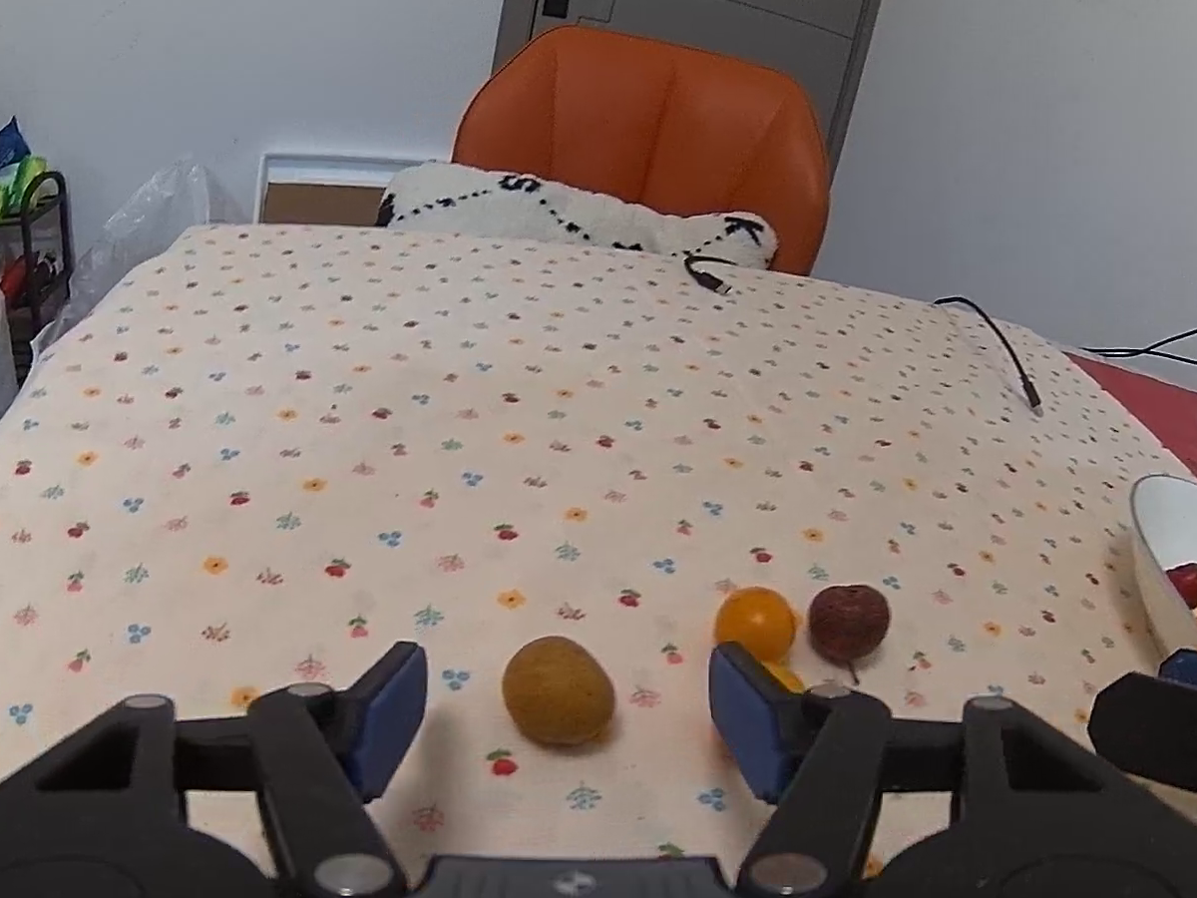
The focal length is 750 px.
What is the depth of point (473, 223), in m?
0.798
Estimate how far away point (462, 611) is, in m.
0.208
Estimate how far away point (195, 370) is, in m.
0.284
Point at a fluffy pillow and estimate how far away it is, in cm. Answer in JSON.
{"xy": [581, 215], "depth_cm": 83.1}
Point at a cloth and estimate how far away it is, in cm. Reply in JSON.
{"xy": [481, 414], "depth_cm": 29.6}
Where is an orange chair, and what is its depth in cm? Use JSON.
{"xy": [650, 115], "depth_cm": 88.7}
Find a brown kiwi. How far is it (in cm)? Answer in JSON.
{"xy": [558, 690], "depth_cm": 16.7}
